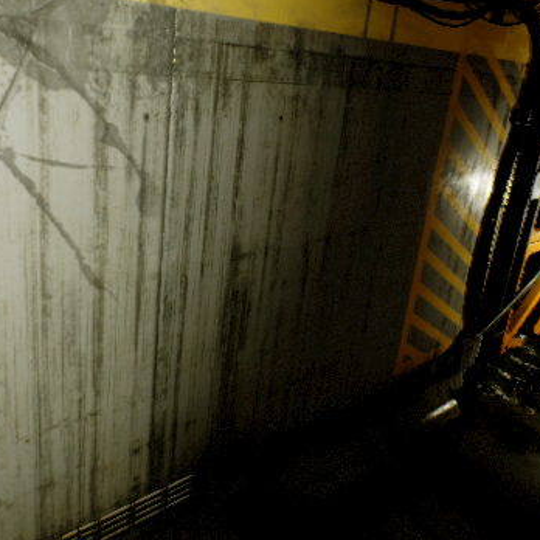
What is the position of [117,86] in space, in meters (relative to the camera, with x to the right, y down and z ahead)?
(-1.09, -1.31, 3.28)

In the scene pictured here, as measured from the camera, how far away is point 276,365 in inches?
224

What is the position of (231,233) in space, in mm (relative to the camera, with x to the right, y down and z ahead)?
(-366, -354, 4527)

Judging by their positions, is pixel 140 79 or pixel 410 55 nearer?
pixel 140 79

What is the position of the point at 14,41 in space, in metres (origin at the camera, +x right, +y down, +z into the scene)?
(-1.57, -1.41, 2.75)

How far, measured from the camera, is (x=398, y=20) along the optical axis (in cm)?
498

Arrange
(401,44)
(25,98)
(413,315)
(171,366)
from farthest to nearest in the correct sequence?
(413,315), (401,44), (171,366), (25,98)

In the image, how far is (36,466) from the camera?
404 cm

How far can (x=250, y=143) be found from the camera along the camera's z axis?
14.1 ft

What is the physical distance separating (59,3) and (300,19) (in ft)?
6.96

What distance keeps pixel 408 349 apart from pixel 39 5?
6516 millimetres

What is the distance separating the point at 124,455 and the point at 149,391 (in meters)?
0.63

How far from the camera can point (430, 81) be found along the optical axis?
5706 mm

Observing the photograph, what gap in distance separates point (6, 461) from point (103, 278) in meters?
1.58

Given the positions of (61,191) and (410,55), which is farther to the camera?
(410,55)

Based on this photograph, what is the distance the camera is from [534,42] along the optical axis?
6.88m

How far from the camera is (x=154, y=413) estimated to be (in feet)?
15.4

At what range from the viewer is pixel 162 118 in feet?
11.9

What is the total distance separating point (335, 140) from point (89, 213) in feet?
8.69

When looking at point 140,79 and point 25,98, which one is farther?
point 140,79

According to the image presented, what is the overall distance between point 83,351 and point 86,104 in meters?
1.94

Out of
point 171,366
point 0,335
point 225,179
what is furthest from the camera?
point 171,366

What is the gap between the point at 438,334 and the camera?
809cm
